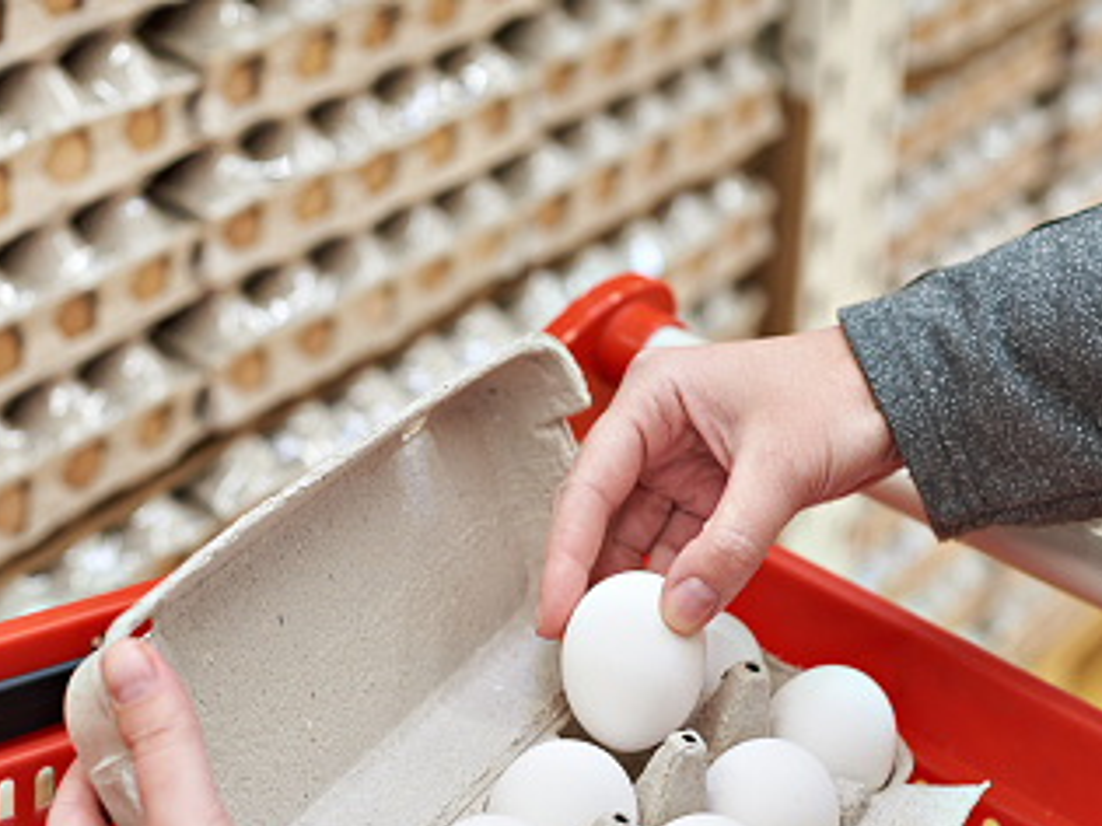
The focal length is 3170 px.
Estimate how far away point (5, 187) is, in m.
1.118
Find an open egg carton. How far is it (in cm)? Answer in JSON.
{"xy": [474, 705], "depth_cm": 97.5}
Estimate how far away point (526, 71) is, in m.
1.341
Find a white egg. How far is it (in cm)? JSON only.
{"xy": [627, 666], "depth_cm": 93.0}
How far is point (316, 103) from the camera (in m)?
1.259
